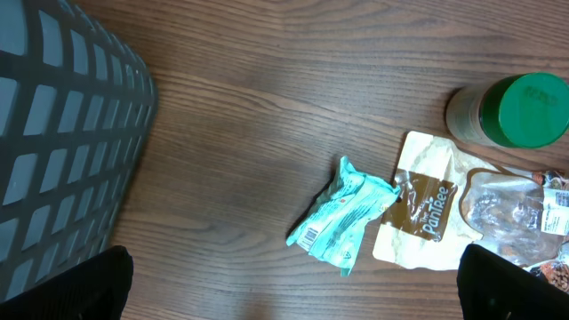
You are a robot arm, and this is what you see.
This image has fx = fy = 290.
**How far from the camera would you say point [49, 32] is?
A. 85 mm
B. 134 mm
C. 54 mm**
B

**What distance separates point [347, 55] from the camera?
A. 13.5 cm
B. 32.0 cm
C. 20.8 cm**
B

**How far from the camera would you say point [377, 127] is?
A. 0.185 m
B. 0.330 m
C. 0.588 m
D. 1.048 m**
B

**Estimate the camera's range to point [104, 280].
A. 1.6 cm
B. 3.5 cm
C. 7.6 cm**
C

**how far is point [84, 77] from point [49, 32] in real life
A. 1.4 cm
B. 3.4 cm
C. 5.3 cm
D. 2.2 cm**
B

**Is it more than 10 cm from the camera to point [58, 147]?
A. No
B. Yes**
B

